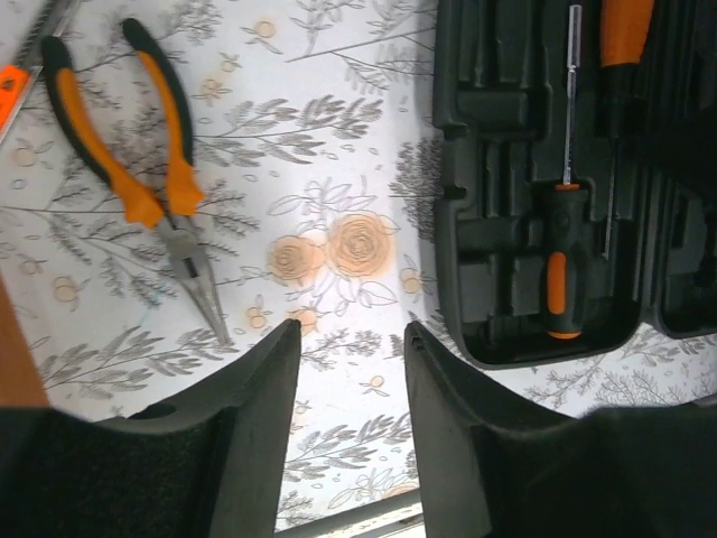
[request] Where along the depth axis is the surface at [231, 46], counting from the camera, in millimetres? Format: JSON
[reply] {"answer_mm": 223}
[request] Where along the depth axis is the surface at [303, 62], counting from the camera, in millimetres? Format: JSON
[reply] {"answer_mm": 234}
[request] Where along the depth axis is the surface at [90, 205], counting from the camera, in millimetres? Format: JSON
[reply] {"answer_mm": 220}
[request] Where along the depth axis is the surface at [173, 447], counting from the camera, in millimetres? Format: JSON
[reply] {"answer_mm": 52}
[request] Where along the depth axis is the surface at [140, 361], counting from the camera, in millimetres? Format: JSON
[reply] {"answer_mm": 241}
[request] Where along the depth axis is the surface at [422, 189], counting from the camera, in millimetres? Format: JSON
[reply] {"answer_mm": 267}
